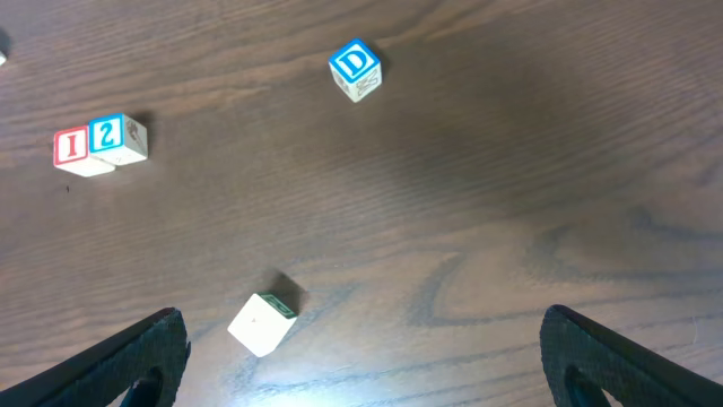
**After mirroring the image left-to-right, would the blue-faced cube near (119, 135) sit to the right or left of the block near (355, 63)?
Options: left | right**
right

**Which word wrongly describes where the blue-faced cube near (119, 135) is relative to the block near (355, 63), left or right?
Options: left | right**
right

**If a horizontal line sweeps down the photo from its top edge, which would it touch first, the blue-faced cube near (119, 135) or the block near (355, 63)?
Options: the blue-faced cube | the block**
the block

